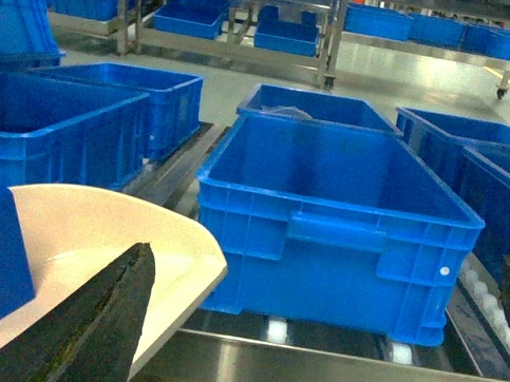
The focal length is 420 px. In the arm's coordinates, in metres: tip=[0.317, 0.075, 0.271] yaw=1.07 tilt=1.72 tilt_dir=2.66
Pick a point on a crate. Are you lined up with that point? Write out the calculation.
Crate: pixel (338, 231)
Where the gripper would land, going straight down: below the picture
Offset right in the picture ~ 0.073 m
Offset up in the picture ~ 0.287 m
Picture right, in the arm's axes = (cos(yaw), sin(yaw)) = (cos(1.07), sin(1.07)) = (0.480, 0.877)
Picture up, in the arm's axes = (-sin(yaw), cos(yaw)) = (-0.877, 0.480)
Move = offset right * picture right + offset up * picture up = 0.073 * (0.480, 0.877) + 0.287 * (-0.877, 0.480) = (-0.217, 0.202) m
Goal = tip + move = (0.317, 0.075) + (-0.217, 0.202) = (0.100, 0.277) m
Length of the move = sqrt((-0.217)**2 + 0.202**2) = 0.296 m
Lined up (within 0.02 m)? 0.296 >= 0.02, so no
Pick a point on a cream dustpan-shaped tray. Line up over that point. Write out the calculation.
Cream dustpan-shaped tray: pixel (77, 227)
Where the gripper would land, going straight down: below the picture
Offset right in the picture ~ -0.155 m
Offset up in the picture ~ 0.210 m
Picture right, in the arm's axes = (cos(yaw), sin(yaw)) = (cos(1.07), sin(1.07)) = (0.480, 0.877)
Picture up, in the arm's axes = (-sin(yaw), cos(yaw)) = (-0.877, 0.480)
Move = offset right * picture right + offset up * picture up = -0.155 * (0.480, 0.877) + 0.210 * (-0.877, 0.480) = (-0.259, -0.035) m
Goal = tip + move = (0.317, 0.075) + (-0.259, -0.035) = (0.058, 0.040) m
Length of the move = sqrt((-0.259)**2 + (-0.035)**2) = 0.261 m
Lined up before moving (within 0.02 m)? 0.261 >= 0.02, so no
